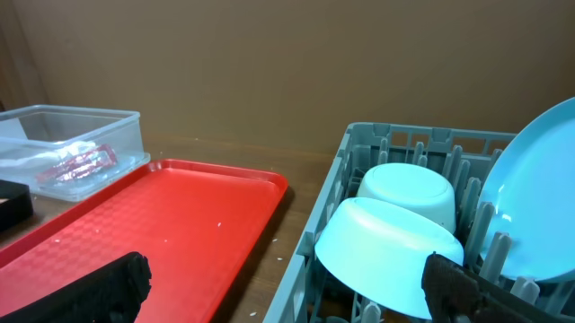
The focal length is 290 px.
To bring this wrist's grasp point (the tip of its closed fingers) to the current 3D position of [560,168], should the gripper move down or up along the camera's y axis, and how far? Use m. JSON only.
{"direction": "up", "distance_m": 0.027}

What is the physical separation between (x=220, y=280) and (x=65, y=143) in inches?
13.26

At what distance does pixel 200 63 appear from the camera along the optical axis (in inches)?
25.91

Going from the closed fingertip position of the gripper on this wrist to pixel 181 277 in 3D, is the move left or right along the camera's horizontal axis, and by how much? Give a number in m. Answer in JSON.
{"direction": "left", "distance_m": 0.118}

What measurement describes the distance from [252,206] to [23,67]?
0.853 meters

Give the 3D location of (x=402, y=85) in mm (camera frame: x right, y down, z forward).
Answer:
(216, -139, 534)

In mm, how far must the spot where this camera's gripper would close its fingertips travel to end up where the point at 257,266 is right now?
270

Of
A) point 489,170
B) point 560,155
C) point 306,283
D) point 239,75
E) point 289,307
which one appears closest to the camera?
point 289,307

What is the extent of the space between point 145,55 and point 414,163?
65.0 cm

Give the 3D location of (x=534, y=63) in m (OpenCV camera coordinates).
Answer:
(0.394, -0.155, 0.456)

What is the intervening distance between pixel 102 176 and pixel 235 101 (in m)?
0.308

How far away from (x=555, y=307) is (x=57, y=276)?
51.0 centimetres

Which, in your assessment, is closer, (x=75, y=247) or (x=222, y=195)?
(x=75, y=247)

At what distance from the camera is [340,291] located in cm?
30.8

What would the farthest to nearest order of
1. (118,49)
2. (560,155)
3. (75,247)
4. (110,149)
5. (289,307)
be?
(118,49) > (110,149) > (75,247) > (560,155) > (289,307)

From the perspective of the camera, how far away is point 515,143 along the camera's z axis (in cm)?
33.7

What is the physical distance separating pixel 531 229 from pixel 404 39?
354 millimetres

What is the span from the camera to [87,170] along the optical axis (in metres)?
0.508

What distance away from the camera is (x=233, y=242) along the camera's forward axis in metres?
0.382

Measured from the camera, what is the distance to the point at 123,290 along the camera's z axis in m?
0.081

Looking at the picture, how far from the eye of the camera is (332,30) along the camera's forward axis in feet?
1.764

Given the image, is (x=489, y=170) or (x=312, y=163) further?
(x=312, y=163)

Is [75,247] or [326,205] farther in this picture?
[75,247]

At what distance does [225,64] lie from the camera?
2.096ft

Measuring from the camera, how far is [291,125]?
0.643 metres

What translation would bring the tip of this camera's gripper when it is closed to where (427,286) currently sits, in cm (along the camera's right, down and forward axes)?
(4.6, 0.6, -0.2)

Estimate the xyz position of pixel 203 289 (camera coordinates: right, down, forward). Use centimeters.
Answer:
(-8.8, 14.0, 31.4)
